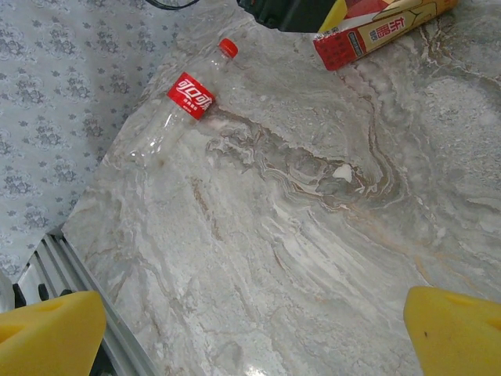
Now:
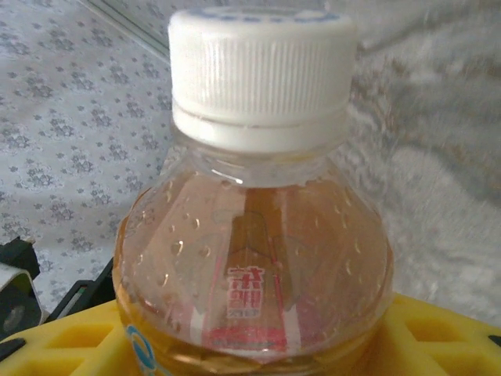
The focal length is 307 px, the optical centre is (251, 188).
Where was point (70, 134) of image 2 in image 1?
[53, 1]
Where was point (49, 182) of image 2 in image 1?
[19, 52]
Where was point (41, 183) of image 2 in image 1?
[7, 50]
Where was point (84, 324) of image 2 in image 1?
moved
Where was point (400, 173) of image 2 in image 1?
[432, 105]
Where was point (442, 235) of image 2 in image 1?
[467, 178]
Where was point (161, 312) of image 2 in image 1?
moved
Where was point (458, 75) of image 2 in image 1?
out of view
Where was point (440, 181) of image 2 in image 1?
[480, 118]
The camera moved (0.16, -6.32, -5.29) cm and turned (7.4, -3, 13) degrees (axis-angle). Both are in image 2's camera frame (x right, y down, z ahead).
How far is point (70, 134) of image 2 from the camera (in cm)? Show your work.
Match in image 1: (53, 1)
Lens distortion: small
Without the rotation = (53, 1) rotated by (-7.4, 3, -13) degrees = (56, 98)
Shift in y = 98 - 134 = -36 px
Pixels from centre = 98 - 188 = -90 px
Depth = (focal length * move down - pixels from centre * move ahead) / shift = (307 * (-6.32) - (-90) * (-5.29)) / (-36) = (-1940.24 - 476.1) / (-36) = -2416.34 / (-36) = 67.1 cm
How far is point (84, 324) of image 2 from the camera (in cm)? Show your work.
Match in image 1: it moved, so can't triangulate
Depth ≈ 7.1 cm
